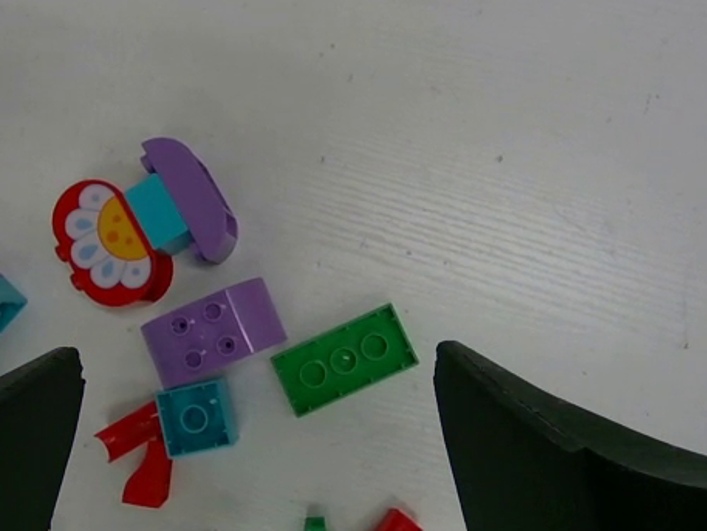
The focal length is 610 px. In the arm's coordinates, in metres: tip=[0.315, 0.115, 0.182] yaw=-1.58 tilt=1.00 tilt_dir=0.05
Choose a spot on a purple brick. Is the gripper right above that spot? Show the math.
Purple brick: pixel (198, 339)
Going straight down, the gripper lands at: (299, 356)
Offset right in the image ≈ -0.042 m
Offset up in the image ≈ 0.009 m
Image right, in the arm's axes = (cos(yaw), sin(yaw)) = (cos(-1.58), sin(-1.58)) = (-0.009, -1.000)
Image up, in the arm's axes = (-sin(yaw), cos(yaw)) = (1.000, -0.009)
Move = offset right * image right + offset up * image up = -0.042 * (-0.009, -1.000) + 0.009 * (1.000, -0.009) = (0.009, 0.042) m
New position = tip + move = (0.315, 0.115) + (0.009, 0.042) = (0.324, 0.157) m
Distance to move = sqrt(0.009^2 + 0.042^2) = 0.043 m
Lined up (within 0.02 m)? 0.043 >= 0.02, so no
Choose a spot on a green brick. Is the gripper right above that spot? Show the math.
Green brick: pixel (365, 350)
Going straight down, the gripper lands at: (299, 356)
Offset right in the image ≈ 0.032 m
Offset up in the image ≈ 0.002 m
Image right, in the arm's axes = (cos(yaw), sin(yaw)) = (cos(-1.58), sin(-1.58)) = (-0.009, -1.000)
Image up, in the arm's axes = (-sin(yaw), cos(yaw)) = (1.000, -0.009)
Move = offset right * image right + offset up * image up = 0.032 * (-0.009, -1.000) + 0.002 * (1.000, -0.009) = (0.002, -0.032) m
New position = tip + move = (0.315, 0.115) + (0.002, -0.032) = (0.317, 0.083) m
Distance to move = sqrt(0.002^2 + (-0.032)^2) = 0.032 m
Lined up (within 0.02 m)? 0.032 >= 0.02, so no
